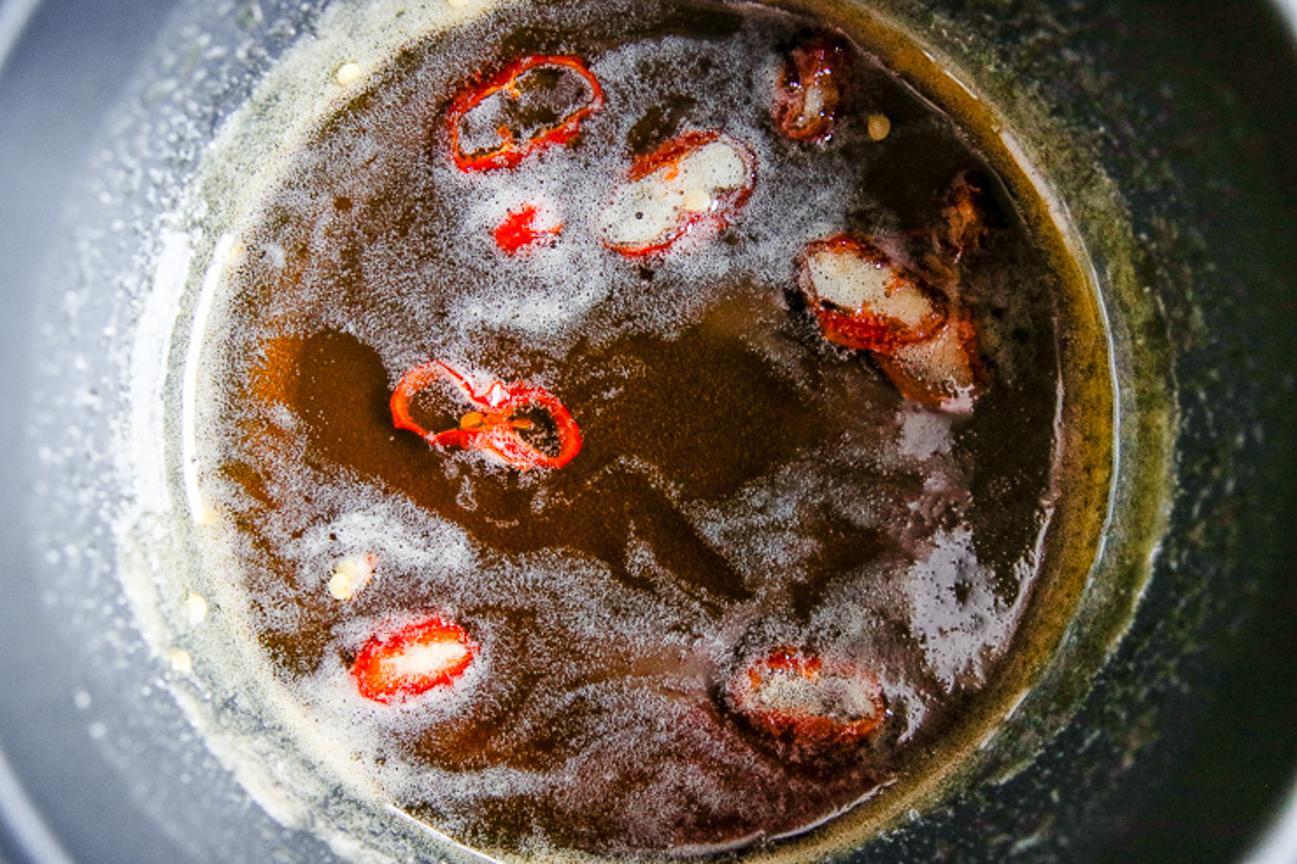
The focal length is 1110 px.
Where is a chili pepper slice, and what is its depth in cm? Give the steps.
Location: (489, 417)
Opposite edges: (393, 391), (579, 444)
Size in pixels = sqrt((579 - 393)^2 + (444 - 391)^2) = 193 px
Physical size ≈ 2.8 cm
Depth = focal length * physical size / size in pixels = 1110 * 2.8 / 193 = 16.1 cm
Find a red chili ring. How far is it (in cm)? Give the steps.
Location: (535, 141)
Opposite edges: (451, 151), (595, 77)
Size in pixels = sqrt((595 - 451)^2 + (151 - 77)^2) = 162 px
Physical size ≈ 2.4 cm
Depth = focal length * physical size / size in pixels = 1110 * 2.4 / 162 = 16.4 cm
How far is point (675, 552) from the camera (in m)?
0.163
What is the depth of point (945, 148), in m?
0.170
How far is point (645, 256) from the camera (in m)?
0.162
